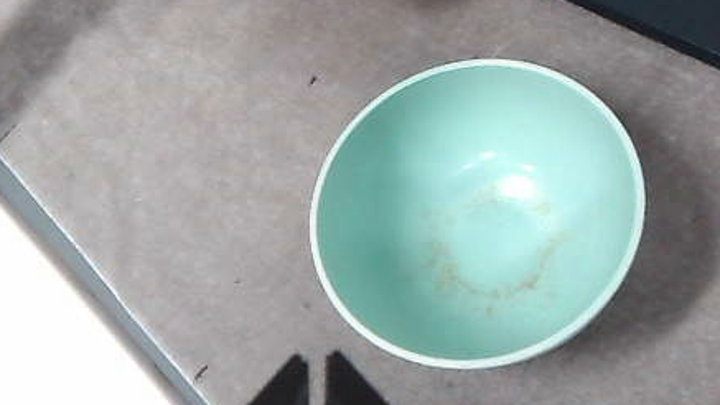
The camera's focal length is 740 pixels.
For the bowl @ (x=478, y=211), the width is 12.2 cm.
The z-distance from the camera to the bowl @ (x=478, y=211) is 32.1 cm.
